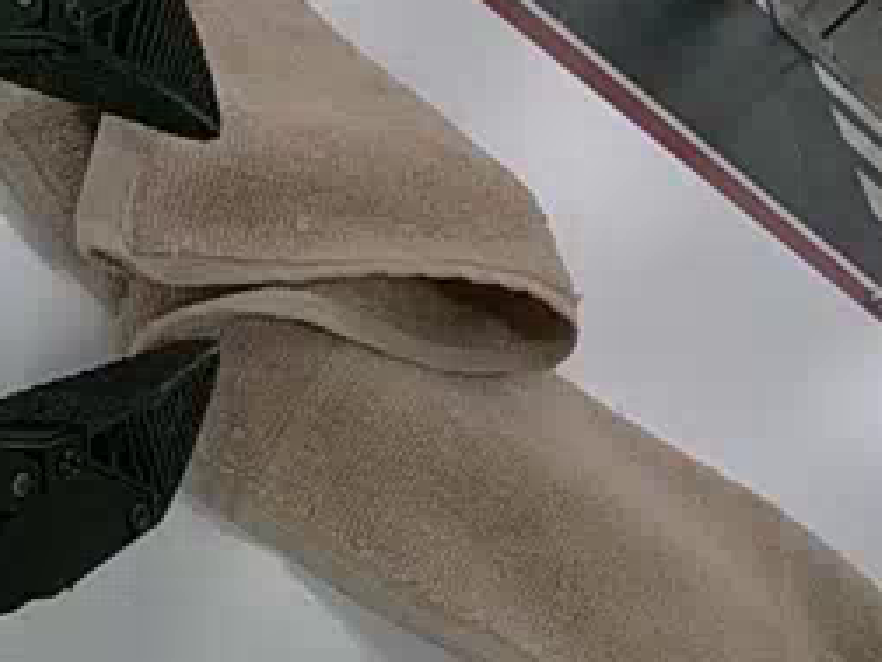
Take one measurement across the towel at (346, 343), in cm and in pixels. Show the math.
True span ≈ 14.6 cm
Endpoints: (191, 485), (520, 186)
Apparent span = √((520 − 191)² + (485 − 186)²) = 445 px
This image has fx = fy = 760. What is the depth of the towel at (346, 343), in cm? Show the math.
Distance = focal length × true span / apparent span = 760 × 14.6 / 445 = 24.9 cm
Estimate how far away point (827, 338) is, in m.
0.53
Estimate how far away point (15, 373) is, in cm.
19.4
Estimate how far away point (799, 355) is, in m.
0.49
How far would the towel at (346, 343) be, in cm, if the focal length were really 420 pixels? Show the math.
Distance = focal length × true span / apparent span = 420 × 14.6 / 445 = 13.8 cm
